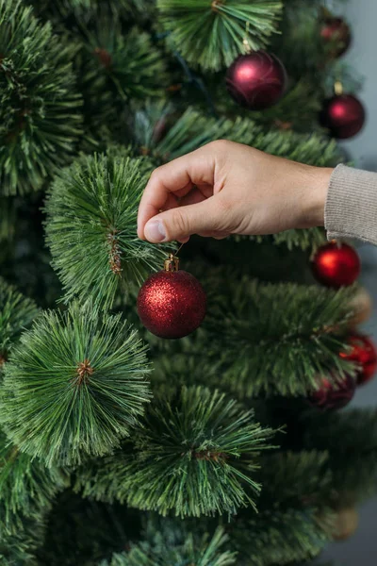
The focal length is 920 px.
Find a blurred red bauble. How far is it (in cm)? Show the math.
Position in the image: (172, 302)
Edge pixels: (170, 337), (174, 258)
Span in the image = sqrt((174 - 170)^2 + (337 - 258)^2) = 79 px
Real span: about 6.8 cm
Depth = focal length * real span / span in the image = 920 * 6.8 / 79 = 79.2 cm
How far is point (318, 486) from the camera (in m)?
1.051
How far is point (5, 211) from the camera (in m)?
1.003
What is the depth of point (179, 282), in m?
0.793
